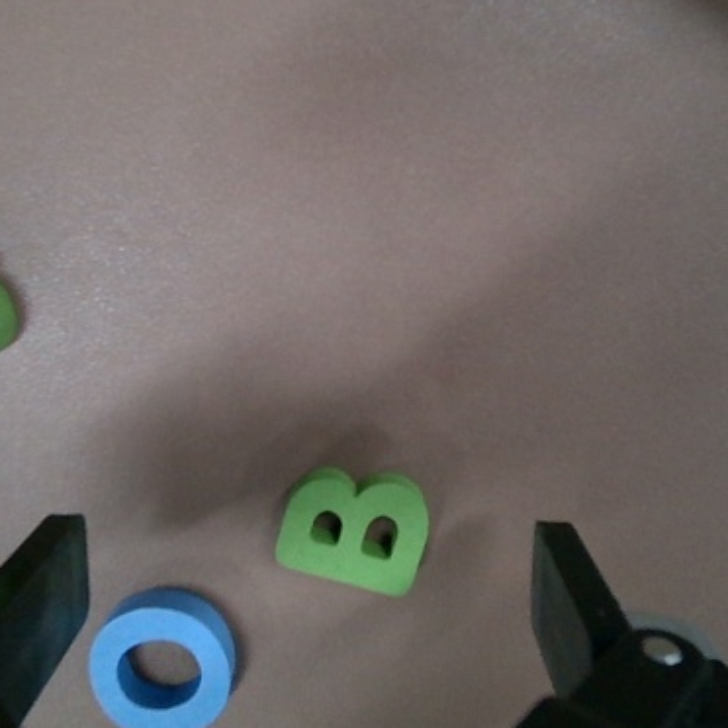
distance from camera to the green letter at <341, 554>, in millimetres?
Roughly 162 mm.
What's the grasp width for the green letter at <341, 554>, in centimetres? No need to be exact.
I'd say 3 cm.
